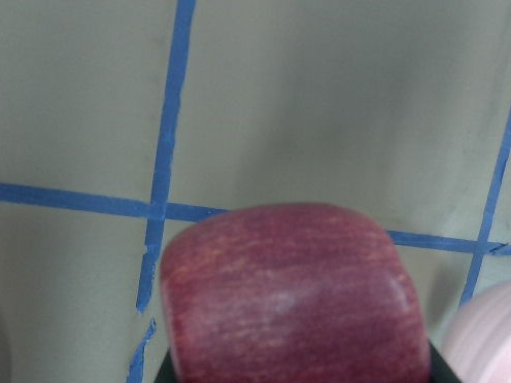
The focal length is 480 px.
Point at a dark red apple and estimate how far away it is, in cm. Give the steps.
Location: (299, 344)
Endpoints: (174, 365), (417, 304)
Size in the image = sqrt((417 - 174)^2 + (365 - 304)^2) = 251 px
Actual size ≈ 6.6 cm
Depth = focal length * actual size / size in the image = 480 * 6.6 / 251 = 12.6 cm
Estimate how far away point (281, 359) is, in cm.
11.5
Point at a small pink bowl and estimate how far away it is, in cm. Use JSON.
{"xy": [505, 337], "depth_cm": 30.0}
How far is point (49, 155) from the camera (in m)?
0.25
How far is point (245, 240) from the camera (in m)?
0.12
